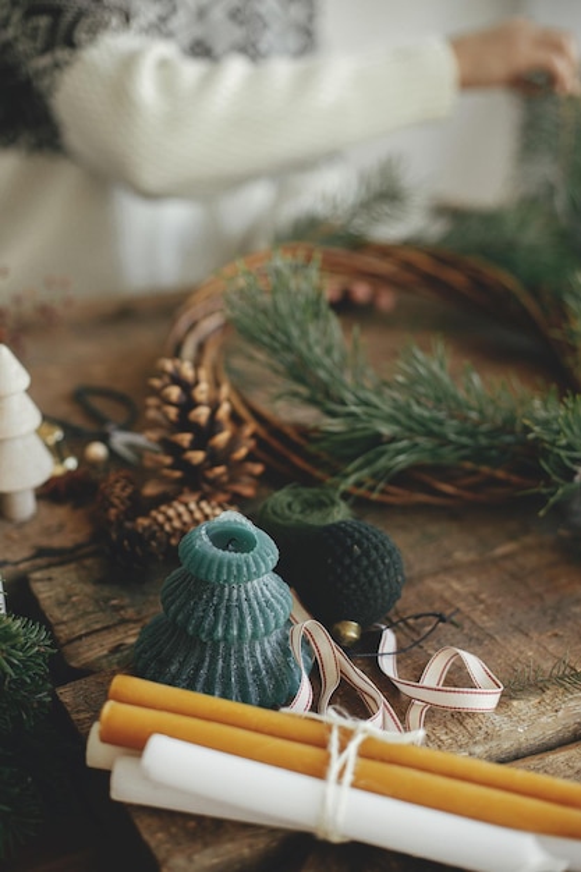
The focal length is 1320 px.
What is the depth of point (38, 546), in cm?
75.4
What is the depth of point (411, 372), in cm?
78.4
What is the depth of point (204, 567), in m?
0.607
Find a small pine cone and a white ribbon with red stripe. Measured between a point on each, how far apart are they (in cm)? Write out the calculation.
Small pine cone: pixel (199, 433), depth ~ 76.4 cm
White ribbon with red stripe: pixel (388, 663), depth ~ 66.6 cm
Gap in the image plane ~ 15.4 cm
Depth gap = 76.4 - 66.6 = 9.8 cm
Straight-line distance = sqrt(gap in the image plane**2 + depth gap**2) = sqrt(15.4**2 + 9.8**2) = 18.3 cm
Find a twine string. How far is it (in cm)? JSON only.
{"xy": [339, 777], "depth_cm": 57.5}
